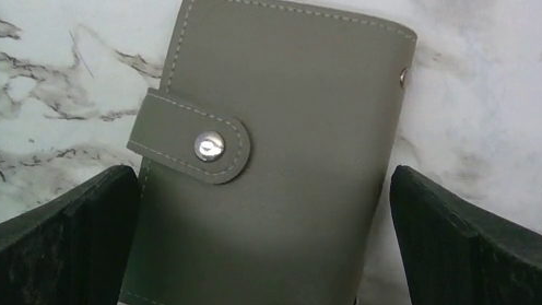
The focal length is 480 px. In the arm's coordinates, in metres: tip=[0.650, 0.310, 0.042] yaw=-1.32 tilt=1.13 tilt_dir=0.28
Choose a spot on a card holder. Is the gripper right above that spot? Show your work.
Card holder: pixel (271, 178)
Spot straight below the gripper: (262, 176)
Gap right in the image ~ 0.003 m
Gap up in the image ~ -0.001 m
Image right, in the arm's axes = (cos(yaw), sin(yaw)) = (cos(-1.32), sin(-1.32)) = (0.248, -0.969)
Image up, in the arm's axes = (-sin(yaw), cos(yaw)) = (0.969, 0.248)
Move = gap right * image right + gap up * image up = 0.003 * (0.248, -0.969) + (-0.001) * (0.969, 0.248) = (0.000, -0.003) m
Target = tip + move = (0.650, 0.310) + (0.000, -0.003) = (0.650, 0.307) m
Length of the move = sqrt(0.000**2 + (-0.003)**2) = 0.003 m
Lined up (within 0.02 m)? 0.003 < 0.02, so yes
